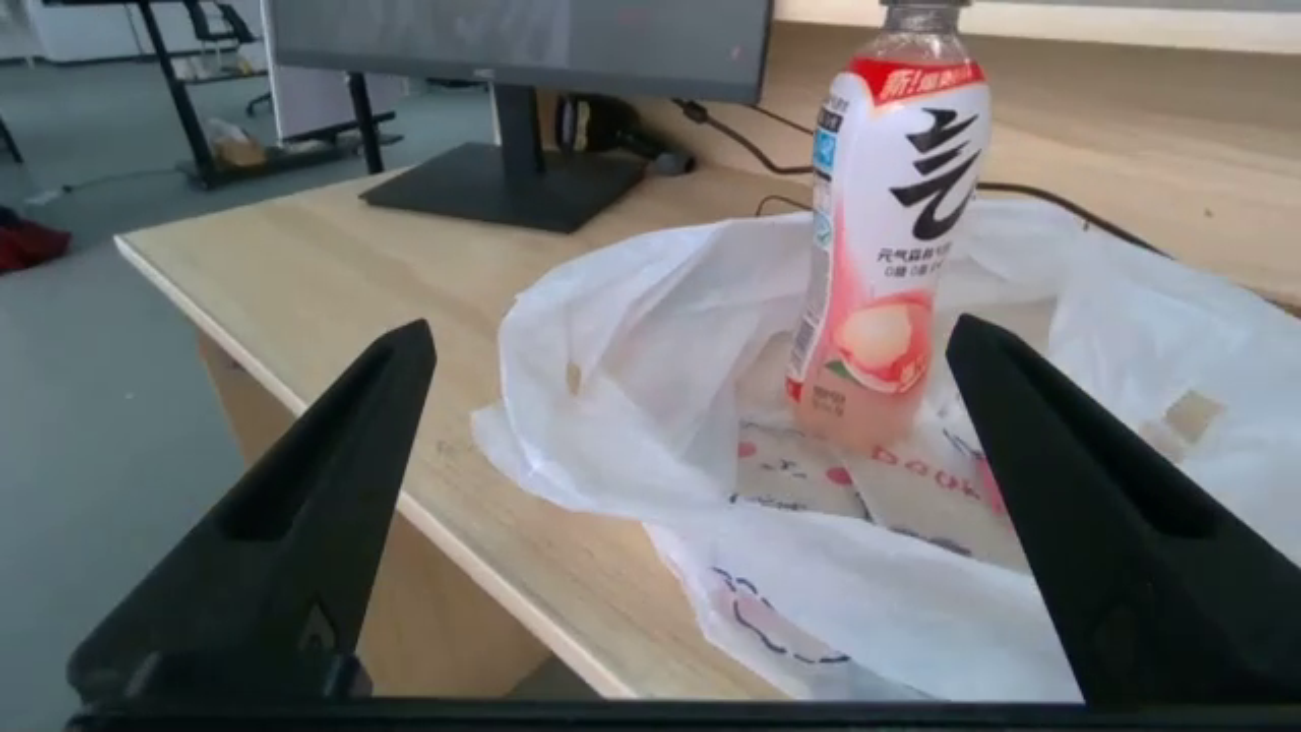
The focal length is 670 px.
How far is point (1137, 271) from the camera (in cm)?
29.8
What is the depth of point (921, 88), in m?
0.241
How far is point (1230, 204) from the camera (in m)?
0.469
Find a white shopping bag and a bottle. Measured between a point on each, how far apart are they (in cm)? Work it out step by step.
White shopping bag: pixel (846, 560), depth ≈ 22.1 cm
Bottle: pixel (901, 143), depth ≈ 24.8 cm
Offset in the image plane ≈ 15.0 cm
Depth offset = 24.8 - 22.1 = 2.7 cm
Total distance = sqrt(offset in the image plane^2 + depth offset^2) = sqrt(15.0^2 + 2.7^2) = 15.2 cm
